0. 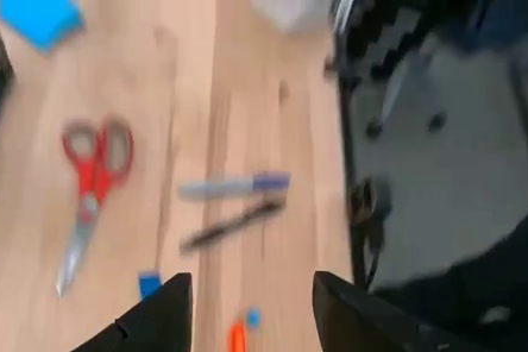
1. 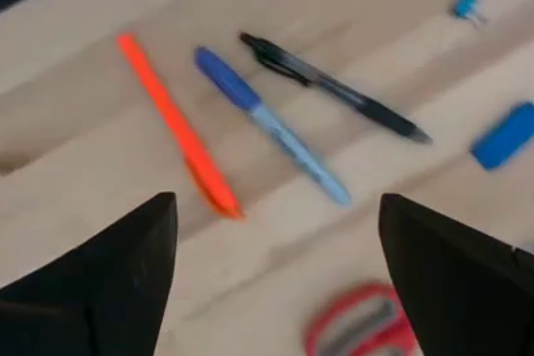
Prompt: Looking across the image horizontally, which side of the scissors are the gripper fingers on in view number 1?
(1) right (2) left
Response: 2

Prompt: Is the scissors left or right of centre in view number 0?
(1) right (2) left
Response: 2

